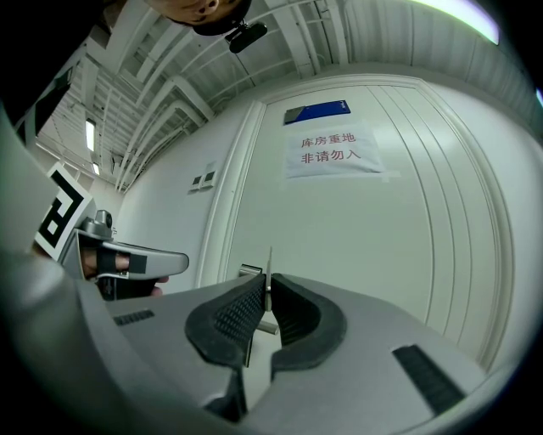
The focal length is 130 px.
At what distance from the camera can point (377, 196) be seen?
0.272 m

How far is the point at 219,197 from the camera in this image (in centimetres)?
47.4

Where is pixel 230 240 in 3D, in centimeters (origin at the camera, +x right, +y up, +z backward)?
(-14.0, -9.2, -41.4)

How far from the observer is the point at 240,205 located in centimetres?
45.0

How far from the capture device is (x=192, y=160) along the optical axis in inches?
31.14

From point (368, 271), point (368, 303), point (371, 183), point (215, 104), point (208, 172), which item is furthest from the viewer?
point (215, 104)

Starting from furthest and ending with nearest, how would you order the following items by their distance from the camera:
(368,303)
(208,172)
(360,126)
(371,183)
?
1. (208,172)
2. (360,126)
3. (371,183)
4. (368,303)

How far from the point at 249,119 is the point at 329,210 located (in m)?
0.649

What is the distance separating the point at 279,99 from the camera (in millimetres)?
616

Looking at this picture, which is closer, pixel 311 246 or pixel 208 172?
pixel 311 246

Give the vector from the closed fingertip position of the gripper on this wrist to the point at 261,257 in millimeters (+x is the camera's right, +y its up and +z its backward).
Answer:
(-22, -73, -244)

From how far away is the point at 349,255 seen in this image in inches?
10.32

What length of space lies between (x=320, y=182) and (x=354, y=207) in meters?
0.118

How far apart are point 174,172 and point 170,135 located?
664 millimetres

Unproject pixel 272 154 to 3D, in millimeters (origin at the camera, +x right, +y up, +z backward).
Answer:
(3, 229, -469)

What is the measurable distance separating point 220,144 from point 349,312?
84.6 centimetres

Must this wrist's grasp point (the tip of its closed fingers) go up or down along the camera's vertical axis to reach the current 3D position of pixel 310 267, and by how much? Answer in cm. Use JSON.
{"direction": "down", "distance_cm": 7.7}

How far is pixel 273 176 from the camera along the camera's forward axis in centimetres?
43.0

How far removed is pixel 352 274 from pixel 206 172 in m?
0.746

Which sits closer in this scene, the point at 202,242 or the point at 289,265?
the point at 289,265

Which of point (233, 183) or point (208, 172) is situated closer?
point (233, 183)

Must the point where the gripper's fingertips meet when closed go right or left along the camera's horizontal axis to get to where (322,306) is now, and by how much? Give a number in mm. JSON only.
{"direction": "right", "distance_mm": 33}

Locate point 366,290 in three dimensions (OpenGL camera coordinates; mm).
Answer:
(207, -169, -220)

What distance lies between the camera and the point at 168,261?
117 mm

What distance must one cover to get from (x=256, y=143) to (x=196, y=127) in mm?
1049

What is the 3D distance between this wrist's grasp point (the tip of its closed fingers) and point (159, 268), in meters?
0.116

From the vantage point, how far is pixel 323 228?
0.308 metres
